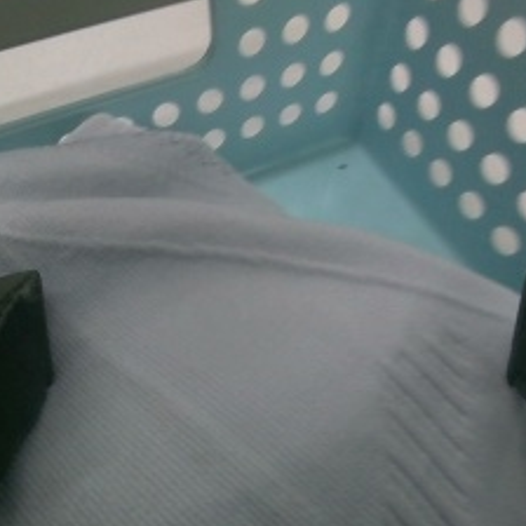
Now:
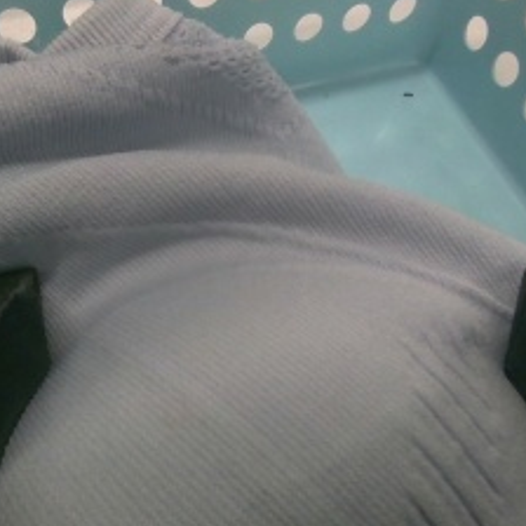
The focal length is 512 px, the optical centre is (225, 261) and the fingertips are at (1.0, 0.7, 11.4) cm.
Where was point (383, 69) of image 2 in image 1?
[319, 148]
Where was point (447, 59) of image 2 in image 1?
[369, 134]
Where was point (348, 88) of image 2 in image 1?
[293, 166]
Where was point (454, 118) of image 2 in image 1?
[381, 180]
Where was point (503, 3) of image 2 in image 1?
[401, 93]
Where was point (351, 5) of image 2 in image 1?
[284, 107]
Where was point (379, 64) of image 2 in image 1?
[314, 145]
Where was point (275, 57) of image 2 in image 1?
[229, 153]
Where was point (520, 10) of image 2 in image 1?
[413, 97]
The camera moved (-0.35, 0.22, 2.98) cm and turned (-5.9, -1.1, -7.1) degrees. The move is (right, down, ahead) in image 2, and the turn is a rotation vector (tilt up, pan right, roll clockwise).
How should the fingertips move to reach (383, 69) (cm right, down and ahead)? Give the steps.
In image 1: (319, 148)
Lens distortion: small
Corrected for the turn = (319, 148) rotated by (5.9, 1.1, 7.1) degrees = (349, 104)
Shift in y = 104 - 69 = 35 px
Pixels from centre = 104 - 261 = -157 px
Depth = (focal length * move down - pixels from centre * move ahead) / shift = (512 * 0.22 - (-157) * 2.98) / 35 = (112.64 - (-467.86)) / 35 = 580.5 / 35 = 16.6 cm
Right of the camera = (x - centre x) * depth / focal length = (383 - 225) * 16.6 / 512 = 5.1 cm
Down from the camera = (y - centre y) * depth / focal length = (69 - 261) * 16.6 / 512 = -6.2 cm
From the fingertips = (right, down, depth) - fingertips = (5.1, -6.2, 16.6) - (1.0, 0.7, 11.4) = (4.1, -6.9, 5.2) cm
Between the fingers? no
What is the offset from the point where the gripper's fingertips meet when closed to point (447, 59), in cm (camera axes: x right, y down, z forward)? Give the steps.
In image 1: (369, 134)
Lens distortion: small
Corrected for the turn = (369, 134) rotated by (5.9, 1.1, 7.1) degrees = (403, 96)
Shift in x = 403 - 447 = -44 px
Pixels from centre = 403 - 225 = 178 px
Depth = (focal length * move right - pixels from centre * move ahead) / shift = (512 * (-0.35) - 178 * 2.98) / (-44) = (-179.2 - 530.44) / (-44) = -709.64 / (-44) = 16.1 cm
Right of the camera = (x - centre x) * depth / focal length = (447 - 225) * 16.1 / 512 = 7.0 cm
Down from the camera = (y - centre y) * depth / focal length = (59 - 261) * 16.1 / 512 = -6.4 cm
From the fingertips = (right, down, depth) - fingertips = (7.0, -6.4, 16.1) - (1.0, 0.7, 11.4) = (6.0, -7.1, 4.7) cm
Between the fingers? no
